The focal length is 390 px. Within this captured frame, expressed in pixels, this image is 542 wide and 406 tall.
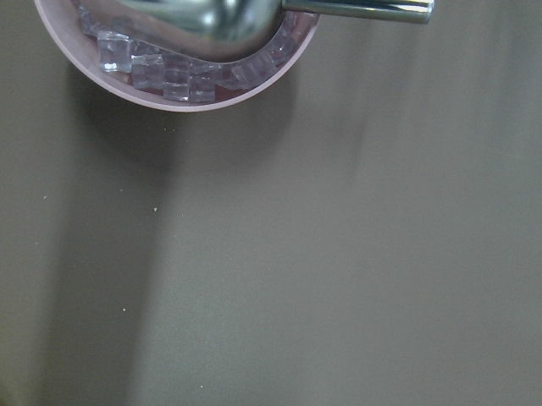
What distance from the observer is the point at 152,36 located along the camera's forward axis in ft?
0.915

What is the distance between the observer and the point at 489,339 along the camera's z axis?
1.310ft

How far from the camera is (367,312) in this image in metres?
0.385

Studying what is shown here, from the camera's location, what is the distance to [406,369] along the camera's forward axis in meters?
0.393

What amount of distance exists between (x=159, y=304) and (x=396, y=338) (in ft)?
0.768

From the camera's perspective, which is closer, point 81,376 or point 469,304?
point 81,376

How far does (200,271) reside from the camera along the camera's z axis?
36.8 centimetres

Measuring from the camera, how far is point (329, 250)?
1.240ft

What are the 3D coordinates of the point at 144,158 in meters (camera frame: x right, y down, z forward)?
(-0.116, -0.039, 0.356)

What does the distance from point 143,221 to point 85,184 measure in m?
0.060

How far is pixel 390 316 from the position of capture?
1.272ft

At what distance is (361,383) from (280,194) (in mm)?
205

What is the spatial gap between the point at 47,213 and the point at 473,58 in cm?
42.5

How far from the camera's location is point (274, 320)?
0.377 metres

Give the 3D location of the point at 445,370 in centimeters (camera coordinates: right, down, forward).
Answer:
(17.6, 17.2, 39.7)

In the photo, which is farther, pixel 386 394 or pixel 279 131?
pixel 386 394

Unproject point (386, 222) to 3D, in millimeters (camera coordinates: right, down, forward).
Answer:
(111, 21, 381)

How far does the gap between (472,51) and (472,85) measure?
0.106ft

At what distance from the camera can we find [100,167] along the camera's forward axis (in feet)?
1.158

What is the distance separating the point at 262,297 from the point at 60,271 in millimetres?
186

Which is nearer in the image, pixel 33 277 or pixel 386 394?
pixel 33 277
